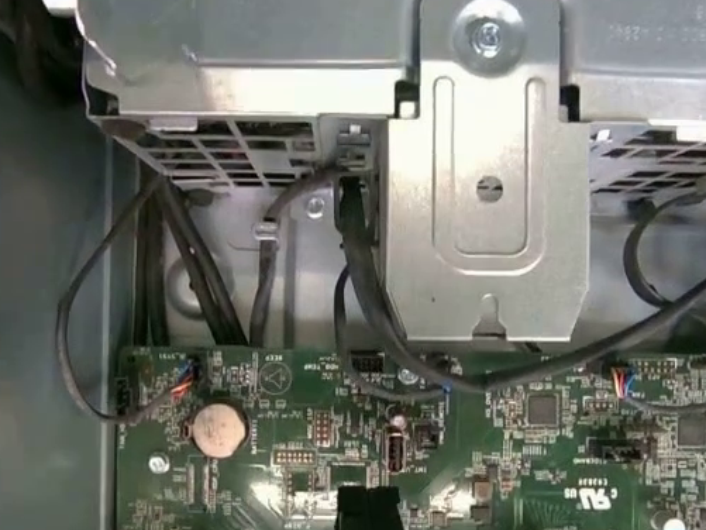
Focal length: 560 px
What depth does the camera see the green motherboard located at (551,460) at in inches? Round it. If it isn't there, say 'unknown'.
8 inches
